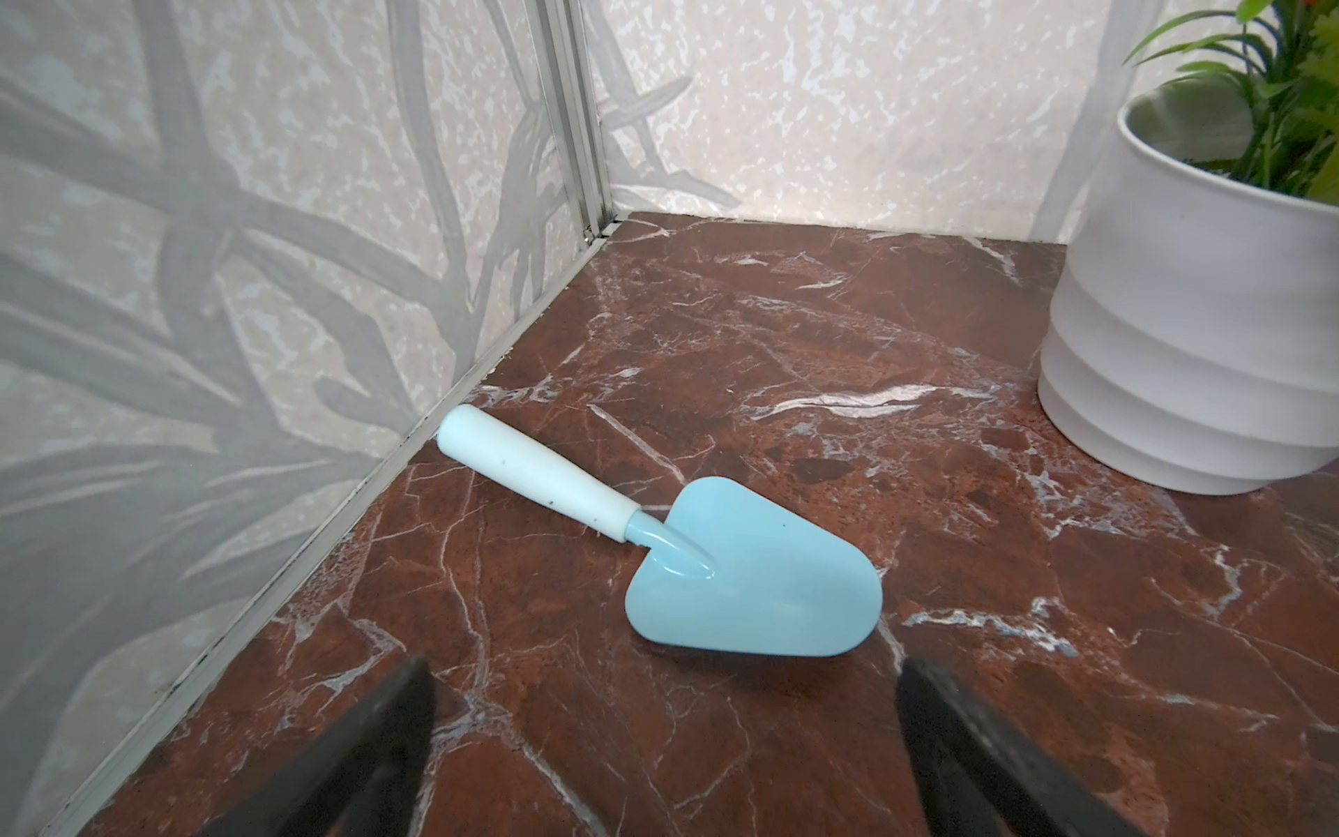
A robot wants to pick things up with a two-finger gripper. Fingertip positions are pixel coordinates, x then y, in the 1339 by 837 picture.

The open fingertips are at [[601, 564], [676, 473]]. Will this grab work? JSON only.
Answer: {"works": true}

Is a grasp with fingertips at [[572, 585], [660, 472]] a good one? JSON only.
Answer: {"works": true}

